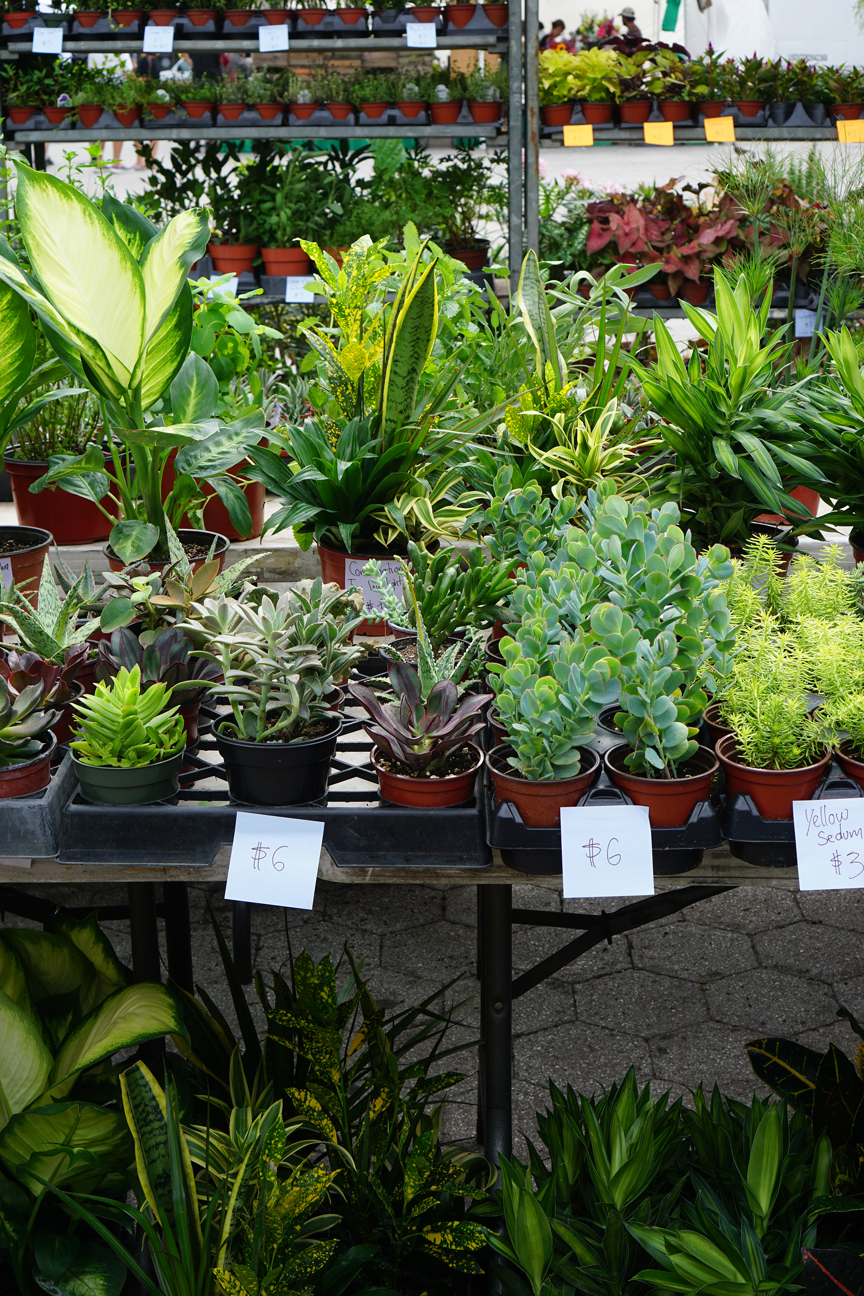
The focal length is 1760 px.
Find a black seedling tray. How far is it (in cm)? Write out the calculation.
Location: (340, 817)
Opposite edges: (64, 821), (479, 817)
Span in pixels = √((479 - 64)² + (821 - 817)²) = 415 px
Real span ≈ 37.6 cm
Depth = focal length × real span / span in pixels = 1760 × 37.6 / 415 = 159.5 cm
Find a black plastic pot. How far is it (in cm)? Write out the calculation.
Location: (279, 769)
Opposite edges: (226, 773), (329, 762)
Span in pixels = √((329 - 226)² + (773 - 762)²) = 104 px
Real span ≈ 9.5 cm
Depth = focal length × real span / span in pixels = 1760 × 9.5 / 104 = 160.8 cm
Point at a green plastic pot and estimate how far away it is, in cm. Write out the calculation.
Location: (130, 782)
Opposite edges: (81, 784), (179, 778)
Span in pixels = √((179 - 81)² + (784 - 778)²) = 98 px
Real span ≈ 8.9 cm
Depth = focal length × real span / span in pixels = 1760 × 8.9 / 98 = 159.8 cm
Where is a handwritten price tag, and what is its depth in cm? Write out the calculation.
Location: (275, 861)
Opposite edges: (226, 898), (322, 823)
Span in pixels = √((322 - 226)² + (898 - 823)²) = 122 px
Real span ≈ 10.9 cm
Depth = focal length × real span / span in pixels = 1760 × 10.9 / 122 = 157.2 cm
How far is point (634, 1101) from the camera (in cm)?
182.3
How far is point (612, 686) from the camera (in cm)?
153.3
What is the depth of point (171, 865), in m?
1.605
